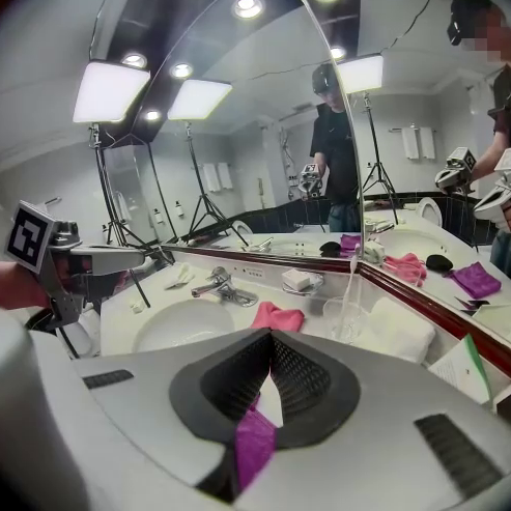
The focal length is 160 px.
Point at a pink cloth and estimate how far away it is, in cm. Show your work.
Location: (278, 315)
Endpoints: (256, 314), (304, 319)
Span in pixels = sqrt((304 - 256)^2 + (319 - 314)^2) = 48 px
Physical span: about 12.8 cm
Distance from the camera = focal length * physical span / span in pixels = 160 * 12.8 / 48 = 42.7 cm
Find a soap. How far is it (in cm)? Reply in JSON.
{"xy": [299, 278], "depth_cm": 39.2}
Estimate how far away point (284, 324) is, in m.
0.367
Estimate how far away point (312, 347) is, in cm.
8.0
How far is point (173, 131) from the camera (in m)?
1.350
